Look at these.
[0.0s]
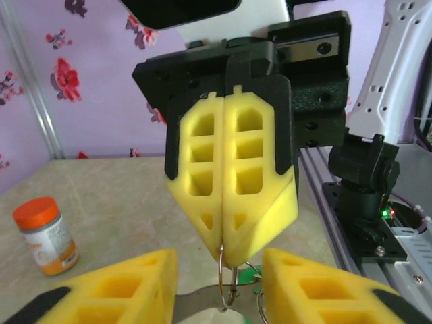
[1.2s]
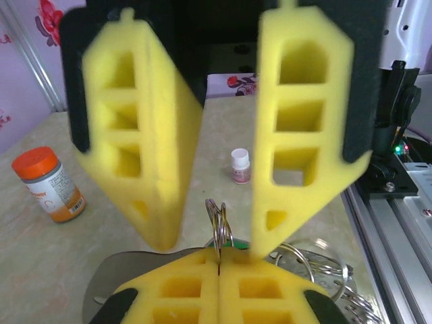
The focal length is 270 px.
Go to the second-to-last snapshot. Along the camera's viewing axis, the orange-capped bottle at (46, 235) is 0.358 m out.
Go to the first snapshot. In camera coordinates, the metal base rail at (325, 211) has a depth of 0.467 m.
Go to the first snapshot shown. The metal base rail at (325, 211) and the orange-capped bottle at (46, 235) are 0.439 m apart.
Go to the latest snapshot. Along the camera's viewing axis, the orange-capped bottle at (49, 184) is 0.361 m out.
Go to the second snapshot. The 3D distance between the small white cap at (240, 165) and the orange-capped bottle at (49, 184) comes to 0.267 m.
